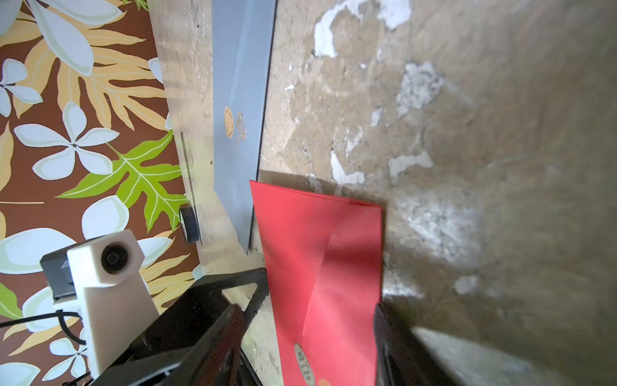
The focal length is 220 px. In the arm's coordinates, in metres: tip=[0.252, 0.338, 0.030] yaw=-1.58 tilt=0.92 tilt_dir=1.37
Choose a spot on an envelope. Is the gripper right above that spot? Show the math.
Envelope: pixel (320, 234)
Spot straight below the gripper: (342, 293)
Offset right in the picture ≈ -0.017 m
Offset up in the picture ≈ 0.024 m
Picture right, in the arm's axes = (cos(yaw), sin(yaw)) = (cos(-1.58), sin(-1.58)) = (-0.009, -1.000)
Picture up, in the arm's axes = (-sin(yaw), cos(yaw)) = (1.000, -0.009)
Move = offset right × picture right + offset up × picture up = -0.017 × (-0.009, -1.000) + 0.024 × (1.000, -0.009) = (0.024, 0.017) m
Target = tip + move = (0.252, 0.338) + (0.024, 0.017) = (0.276, 0.355) m
Distance to move = √(0.024² + 0.017²) = 0.029 m
Lined up (within 0.02 m)? 0.029 ≥ 0.02, so no
